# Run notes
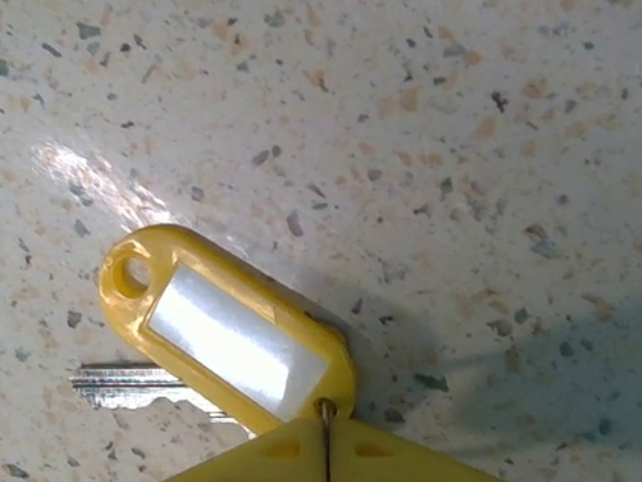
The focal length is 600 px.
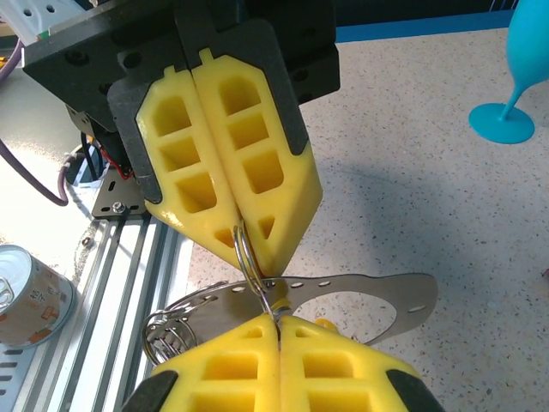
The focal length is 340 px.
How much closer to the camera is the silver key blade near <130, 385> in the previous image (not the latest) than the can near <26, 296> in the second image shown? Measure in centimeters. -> 16.5 cm
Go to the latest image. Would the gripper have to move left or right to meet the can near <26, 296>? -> left
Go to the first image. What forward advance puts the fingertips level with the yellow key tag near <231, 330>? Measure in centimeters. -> 1.3 cm
